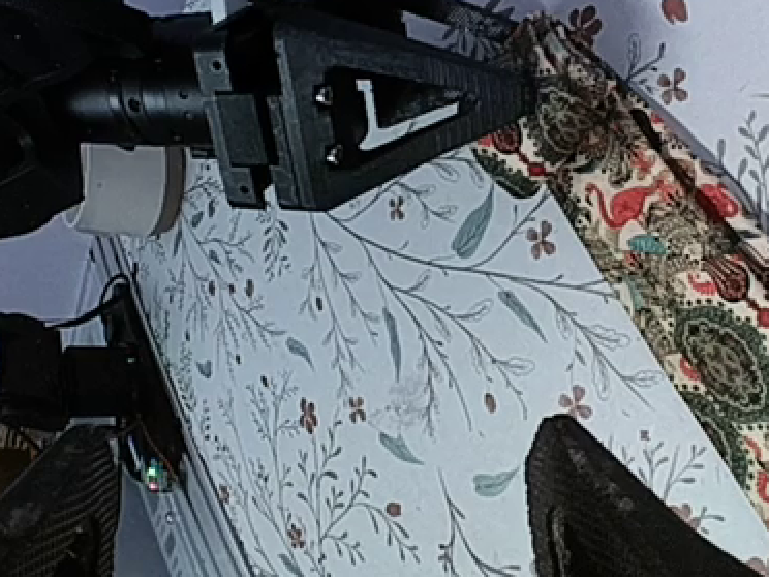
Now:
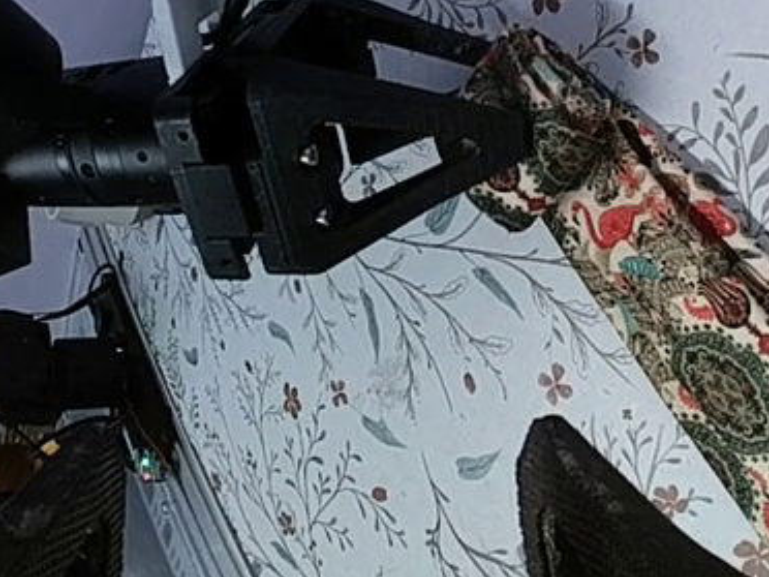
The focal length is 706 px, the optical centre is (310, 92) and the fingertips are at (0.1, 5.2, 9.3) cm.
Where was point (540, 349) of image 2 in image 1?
[562, 370]
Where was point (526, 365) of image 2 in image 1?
[547, 385]
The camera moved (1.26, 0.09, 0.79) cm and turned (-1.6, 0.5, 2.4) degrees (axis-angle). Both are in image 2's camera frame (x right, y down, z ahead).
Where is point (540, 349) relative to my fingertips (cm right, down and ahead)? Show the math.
In image 1: (562, 370)
Lens distortion: too large to triangulate
Depth by eye: about 22.4 cm
Right of the camera: about 7.9 cm
Down from the camera: about 8.9 cm
Offset = (right, down, depth) - fingertips = (7.9, 8.9, 22.4) - (0.1, 5.2, 9.3) = (7.8, 3.7, 13.1) cm
Would the fingertips close on that exact spot? no
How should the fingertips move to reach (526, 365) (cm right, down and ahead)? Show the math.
In image 1: (547, 385)
Lens distortion: too large to triangulate
Depth by eye: about 22.9 cm
Right of the camera: about 7.6 cm
Down from the camera: about 9.6 cm
Offset = (right, down, depth) - fingertips = (7.6, 9.6, 22.9) - (0.1, 5.2, 9.3) = (7.5, 4.4, 13.6) cm
Would the fingertips close on that exact spot? no
